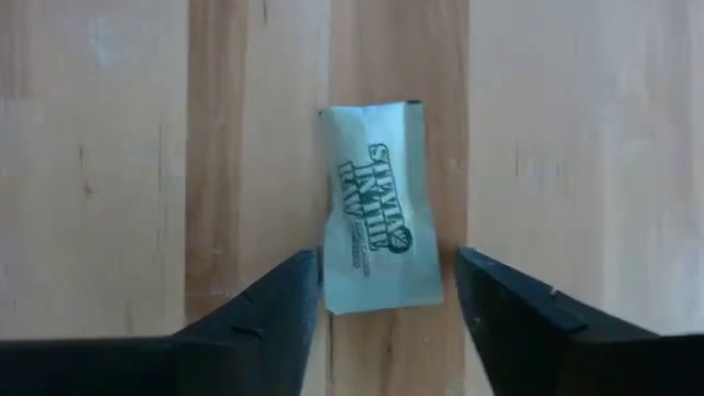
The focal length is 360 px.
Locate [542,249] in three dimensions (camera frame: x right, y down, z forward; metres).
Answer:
(0.057, 0.015, 0.109)

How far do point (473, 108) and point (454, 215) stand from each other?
33 millimetres

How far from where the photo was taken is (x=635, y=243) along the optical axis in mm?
110

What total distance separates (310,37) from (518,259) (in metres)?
0.092

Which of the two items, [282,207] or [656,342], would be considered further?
[282,207]

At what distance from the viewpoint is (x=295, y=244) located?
0.107 meters

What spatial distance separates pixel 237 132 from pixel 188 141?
1.5 cm

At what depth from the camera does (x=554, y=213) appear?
0.357 ft

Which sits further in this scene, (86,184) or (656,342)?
(86,184)

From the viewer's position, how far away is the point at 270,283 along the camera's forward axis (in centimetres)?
8.0

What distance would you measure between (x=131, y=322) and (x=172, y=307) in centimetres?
1.3

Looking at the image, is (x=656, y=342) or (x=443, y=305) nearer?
(x=656, y=342)

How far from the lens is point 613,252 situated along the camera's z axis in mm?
109

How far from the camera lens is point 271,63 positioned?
10.7cm

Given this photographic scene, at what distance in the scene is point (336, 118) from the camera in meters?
0.106

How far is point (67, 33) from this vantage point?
10.5 cm

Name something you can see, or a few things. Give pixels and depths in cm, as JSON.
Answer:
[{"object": "pale green-and-white packet", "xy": [380, 209], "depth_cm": 10.4}]

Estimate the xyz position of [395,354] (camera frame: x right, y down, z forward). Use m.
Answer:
(0.012, 0.047, 0.108)
